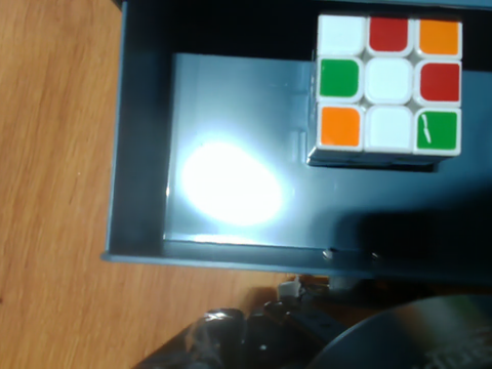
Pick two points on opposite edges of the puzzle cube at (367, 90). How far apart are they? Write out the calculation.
True span ≈ 6.0 cm
Endpoints: (314, 88), (461, 95)
Span in pixels = √((461 - 314)² + (95 - 88)²) = 147 px
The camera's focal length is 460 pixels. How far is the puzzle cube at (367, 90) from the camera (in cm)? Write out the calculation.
Distance from the camera = focal length × true span / span in pixels = 460 × 6.0 / 147 = 18.8 cm
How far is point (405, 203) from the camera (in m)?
0.238
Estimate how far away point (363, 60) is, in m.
0.191
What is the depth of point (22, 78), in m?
0.250
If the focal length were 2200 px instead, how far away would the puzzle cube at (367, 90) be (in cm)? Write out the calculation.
Distance from the camera = focal length × true span / span in pixels = 2200 × 6.0 / 147 = 89.8 cm
